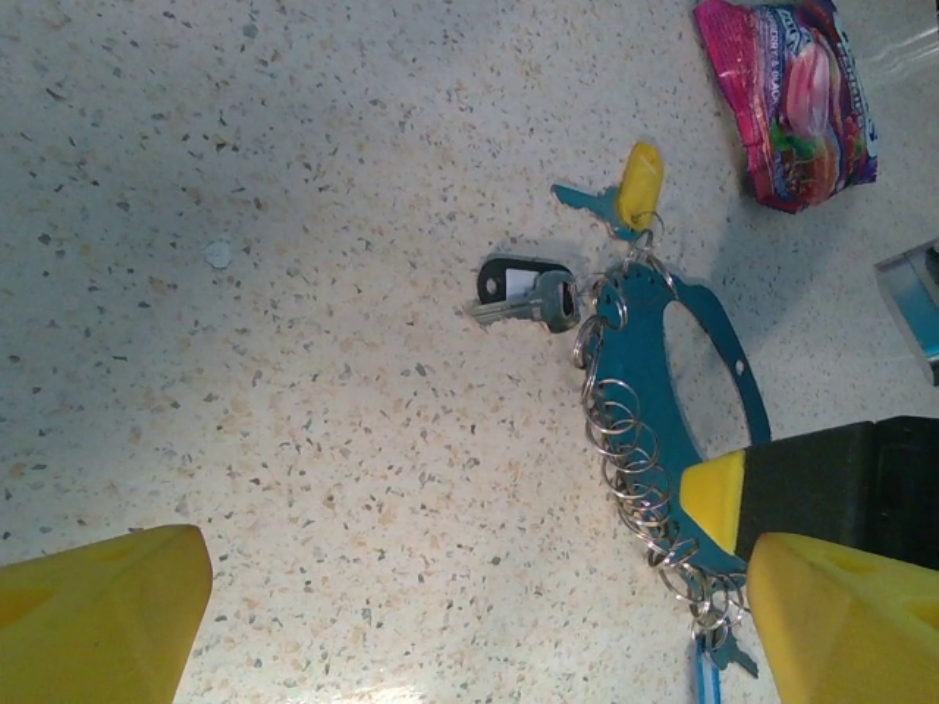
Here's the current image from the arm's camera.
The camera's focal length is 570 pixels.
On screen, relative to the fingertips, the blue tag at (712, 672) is lower.
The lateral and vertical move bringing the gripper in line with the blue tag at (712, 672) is 10.9 centimeters right and 17.7 centimeters down.
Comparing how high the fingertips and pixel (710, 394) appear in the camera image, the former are lower.
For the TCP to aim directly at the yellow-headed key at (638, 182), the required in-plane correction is 7.5 centimeters right and 2.1 centimeters up.
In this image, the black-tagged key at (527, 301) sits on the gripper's right.
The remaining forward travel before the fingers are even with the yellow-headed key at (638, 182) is 21.1 centimeters.
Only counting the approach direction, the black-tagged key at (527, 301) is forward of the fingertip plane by 14.1 centimeters.
